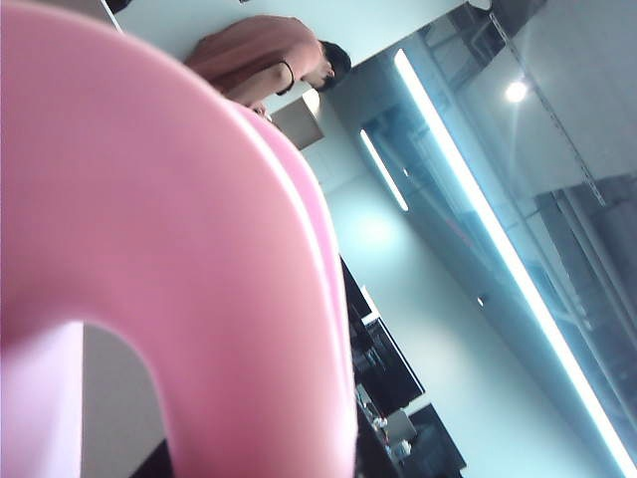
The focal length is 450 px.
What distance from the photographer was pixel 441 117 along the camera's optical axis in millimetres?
3323

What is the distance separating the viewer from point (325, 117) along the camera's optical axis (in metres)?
5.507

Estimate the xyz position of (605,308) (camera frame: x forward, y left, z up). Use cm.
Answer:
(319.7, -197.7, -49.6)

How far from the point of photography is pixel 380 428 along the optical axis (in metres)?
3.502

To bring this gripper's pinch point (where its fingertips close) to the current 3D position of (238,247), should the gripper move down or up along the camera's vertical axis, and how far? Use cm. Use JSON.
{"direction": "up", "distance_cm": 3.6}

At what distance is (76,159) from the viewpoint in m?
0.064

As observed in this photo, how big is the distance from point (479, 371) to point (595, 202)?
228.9 cm

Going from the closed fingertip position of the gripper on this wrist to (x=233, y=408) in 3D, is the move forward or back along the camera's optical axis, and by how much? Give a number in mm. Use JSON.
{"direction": "back", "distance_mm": 29}

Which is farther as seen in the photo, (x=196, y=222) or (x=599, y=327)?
(x=599, y=327)

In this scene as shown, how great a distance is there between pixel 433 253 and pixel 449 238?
0.765 ft

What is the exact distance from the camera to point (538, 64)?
2398mm

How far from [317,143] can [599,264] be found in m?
3.393

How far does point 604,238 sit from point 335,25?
2.130 metres

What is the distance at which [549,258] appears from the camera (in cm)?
329.0

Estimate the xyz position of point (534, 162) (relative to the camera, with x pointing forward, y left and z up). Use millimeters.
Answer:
(2881, -1335, 473)

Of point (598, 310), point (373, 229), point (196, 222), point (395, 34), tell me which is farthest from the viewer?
point (373, 229)

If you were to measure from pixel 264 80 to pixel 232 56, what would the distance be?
218 mm

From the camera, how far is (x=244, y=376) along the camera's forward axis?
66mm

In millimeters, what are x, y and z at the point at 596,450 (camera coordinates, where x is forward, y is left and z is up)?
(4077, -2454, -1919)

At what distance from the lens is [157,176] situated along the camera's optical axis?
0.211 feet

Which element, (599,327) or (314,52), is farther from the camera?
(599,327)

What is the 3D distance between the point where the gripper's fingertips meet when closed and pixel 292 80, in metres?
1.668

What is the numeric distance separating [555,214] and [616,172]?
840mm

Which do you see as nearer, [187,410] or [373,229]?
[187,410]

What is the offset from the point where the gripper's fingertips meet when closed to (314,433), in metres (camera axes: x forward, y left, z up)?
(-0.027, -0.007, 0.008)

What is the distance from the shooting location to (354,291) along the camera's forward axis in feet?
11.545

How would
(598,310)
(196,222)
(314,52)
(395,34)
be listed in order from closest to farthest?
(196,222) < (314,52) < (395,34) < (598,310)
